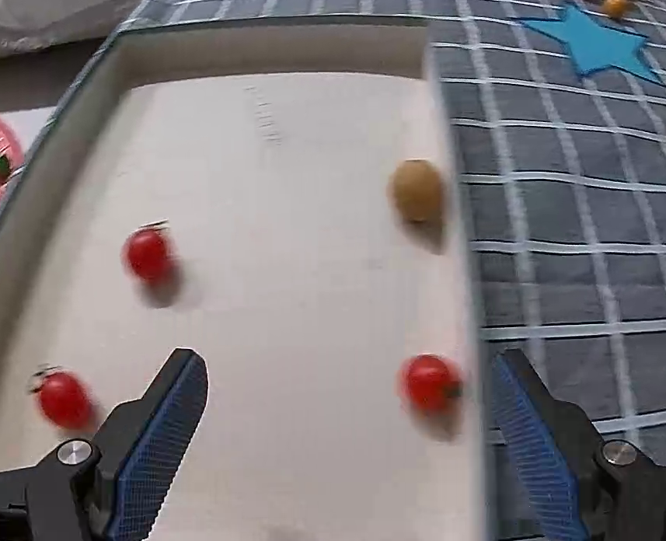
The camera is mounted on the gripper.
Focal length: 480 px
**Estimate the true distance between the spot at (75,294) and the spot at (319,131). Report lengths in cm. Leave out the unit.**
14.8

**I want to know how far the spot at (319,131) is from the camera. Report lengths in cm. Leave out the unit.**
24.6

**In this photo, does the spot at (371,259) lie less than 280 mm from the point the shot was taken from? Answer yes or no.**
yes

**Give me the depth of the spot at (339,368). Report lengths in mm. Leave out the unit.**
176

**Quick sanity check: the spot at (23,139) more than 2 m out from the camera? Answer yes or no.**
no

